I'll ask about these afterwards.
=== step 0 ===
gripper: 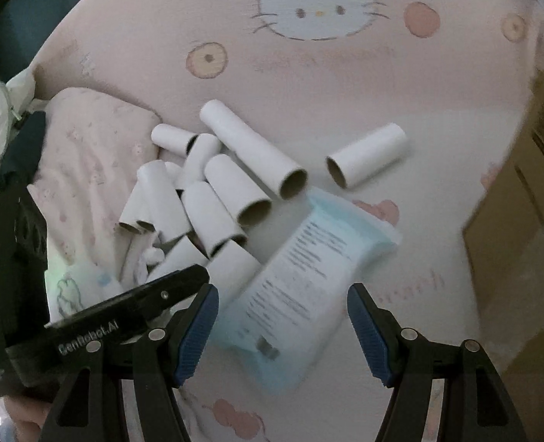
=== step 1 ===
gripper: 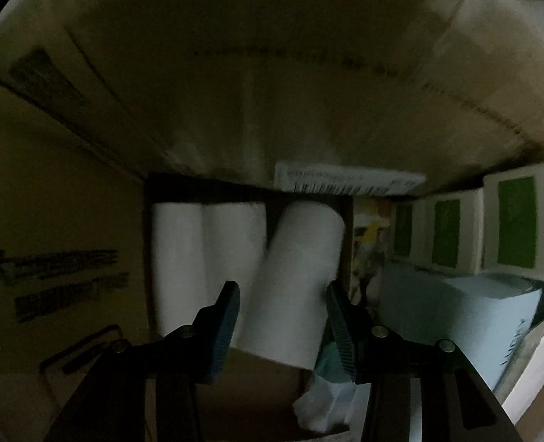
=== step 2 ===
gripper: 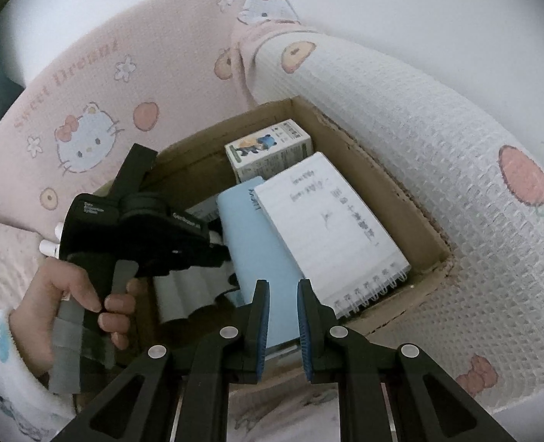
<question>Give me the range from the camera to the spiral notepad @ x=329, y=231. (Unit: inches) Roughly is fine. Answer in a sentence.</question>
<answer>It's 7in away.</answer>
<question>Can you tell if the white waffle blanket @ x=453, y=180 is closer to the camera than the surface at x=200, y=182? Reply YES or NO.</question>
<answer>YES</answer>
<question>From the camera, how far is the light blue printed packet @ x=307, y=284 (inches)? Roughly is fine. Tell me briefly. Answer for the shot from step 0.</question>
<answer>7in.</answer>
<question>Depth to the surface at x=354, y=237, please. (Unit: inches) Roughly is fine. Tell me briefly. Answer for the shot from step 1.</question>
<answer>7in from the camera.</answer>
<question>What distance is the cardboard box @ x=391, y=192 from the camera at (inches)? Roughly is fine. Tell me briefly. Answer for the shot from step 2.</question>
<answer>Around 6in.</answer>
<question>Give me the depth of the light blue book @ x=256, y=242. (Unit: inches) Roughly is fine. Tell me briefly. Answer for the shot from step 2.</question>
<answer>Estimated at 8in.</answer>
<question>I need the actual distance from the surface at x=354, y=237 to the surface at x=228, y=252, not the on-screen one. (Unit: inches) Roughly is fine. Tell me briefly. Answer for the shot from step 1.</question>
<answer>~4in</answer>
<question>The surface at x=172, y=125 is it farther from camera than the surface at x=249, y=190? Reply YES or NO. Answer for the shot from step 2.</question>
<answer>YES</answer>
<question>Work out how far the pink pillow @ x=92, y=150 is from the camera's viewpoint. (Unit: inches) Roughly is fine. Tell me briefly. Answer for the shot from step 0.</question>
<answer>12in from the camera.</answer>
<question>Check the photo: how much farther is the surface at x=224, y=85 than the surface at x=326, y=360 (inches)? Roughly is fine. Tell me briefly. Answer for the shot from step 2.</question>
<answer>Something like 15in.</answer>
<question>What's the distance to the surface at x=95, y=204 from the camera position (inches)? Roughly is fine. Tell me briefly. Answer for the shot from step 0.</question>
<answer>Maybe 11in.</answer>
